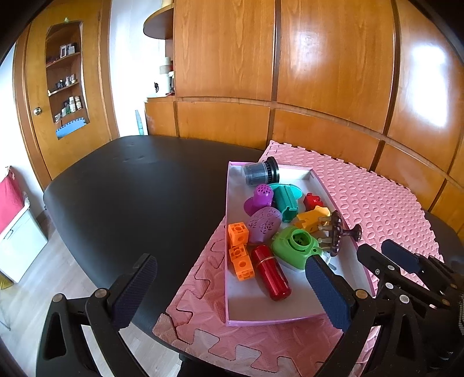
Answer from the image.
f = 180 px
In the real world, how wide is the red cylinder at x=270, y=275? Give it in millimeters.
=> The red cylinder at x=270, y=275: about 27 mm.
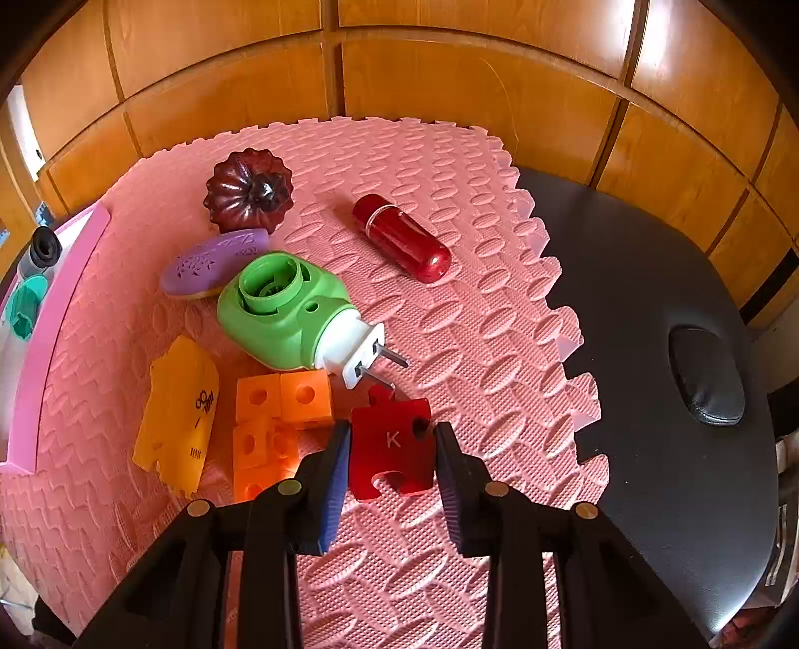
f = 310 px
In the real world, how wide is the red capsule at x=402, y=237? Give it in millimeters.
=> The red capsule at x=402, y=237: about 26 mm.
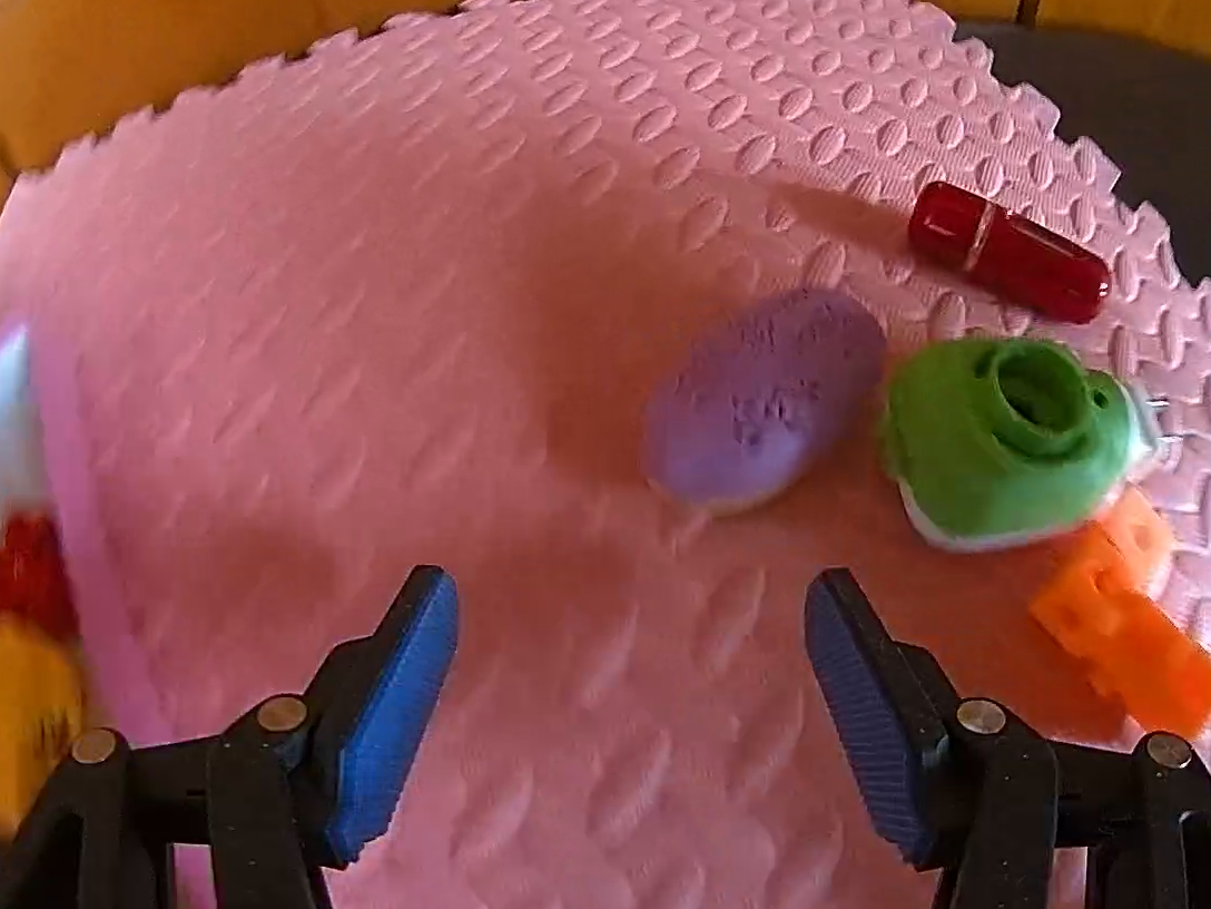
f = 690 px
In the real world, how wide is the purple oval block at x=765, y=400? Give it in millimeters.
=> The purple oval block at x=765, y=400: about 41 mm.
